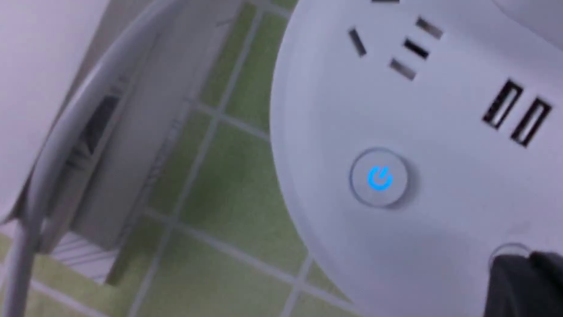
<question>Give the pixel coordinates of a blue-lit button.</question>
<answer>379,177</answer>
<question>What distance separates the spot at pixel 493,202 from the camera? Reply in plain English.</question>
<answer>It's roughly 14.1 centimeters from the lens.</answer>
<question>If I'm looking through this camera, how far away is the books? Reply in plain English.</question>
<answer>I don't see any books in this image.</answer>
